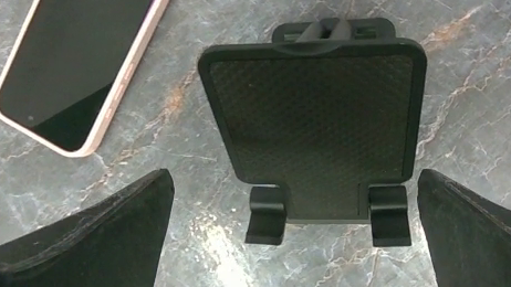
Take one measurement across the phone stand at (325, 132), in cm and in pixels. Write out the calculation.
Physical size ~ 6.8 cm
Opposite edges: (221, 132), (417, 132)
Size in pixels = 417 - 221 = 196 px
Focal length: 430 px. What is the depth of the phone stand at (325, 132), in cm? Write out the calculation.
Depth = focal length * physical size / size in pixels = 430 * 6.8 / 196 = 14.9 cm
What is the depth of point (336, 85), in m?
0.13
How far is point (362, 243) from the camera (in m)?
0.25
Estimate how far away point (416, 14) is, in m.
0.24
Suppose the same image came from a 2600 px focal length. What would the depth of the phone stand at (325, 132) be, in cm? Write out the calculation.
Depth = focal length * physical size / size in pixels = 2600 * 6.8 / 196 = 90.2 cm
